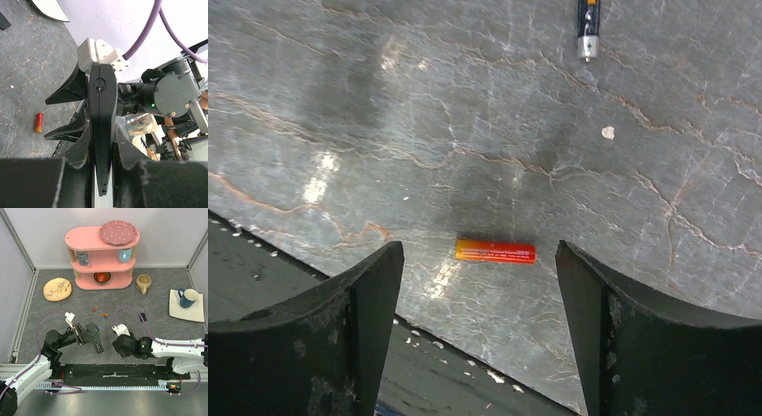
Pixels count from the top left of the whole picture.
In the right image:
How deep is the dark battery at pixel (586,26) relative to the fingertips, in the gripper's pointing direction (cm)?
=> About 7.8 centimeters.
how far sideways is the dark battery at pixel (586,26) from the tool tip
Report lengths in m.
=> Right 0.050 meters.
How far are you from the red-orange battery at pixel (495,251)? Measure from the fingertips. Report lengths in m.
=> About 0.030 meters.
